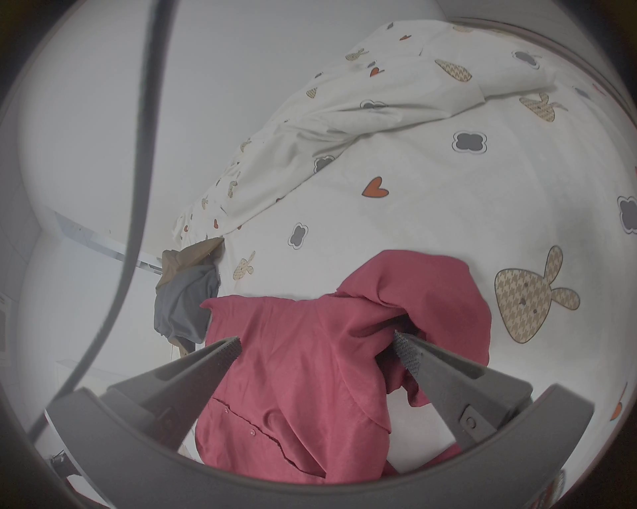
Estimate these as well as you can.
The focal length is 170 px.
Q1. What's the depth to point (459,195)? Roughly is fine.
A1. 0.14 meters

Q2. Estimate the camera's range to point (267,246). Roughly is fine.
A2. 0.34 meters

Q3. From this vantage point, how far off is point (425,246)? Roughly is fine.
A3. 0.15 meters

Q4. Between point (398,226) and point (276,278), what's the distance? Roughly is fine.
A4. 0.21 meters

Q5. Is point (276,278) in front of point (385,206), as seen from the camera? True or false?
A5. False

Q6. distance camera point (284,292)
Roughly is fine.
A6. 0.26 meters

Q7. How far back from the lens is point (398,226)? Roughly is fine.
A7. 0.18 meters

